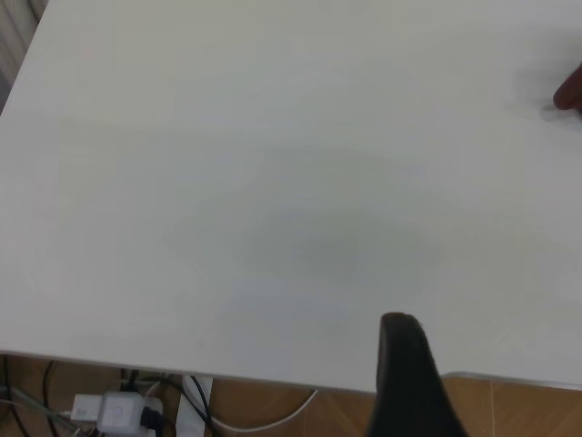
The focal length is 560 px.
Please tell me the depth of pixel <500, 310> as seen from the camera. Tell me briefly. Pixel <500, 310> sits 19.3 in from the camera.
Please tell me the depth of pixel <556, 302> as seen from the camera. Tell me briefly. Pixel <556, 302> sits 19.5 in from the camera.
Please tell me the depth of pixel <402, 188> as seen from the camera. Tell me briefly. Pixel <402, 188> sits 21.3 in from the camera.
Please tell me the depth of pixel <165, 278> as seen from the camera. Tell me briefly. Pixel <165, 278> sits 19.4 in from the camera.
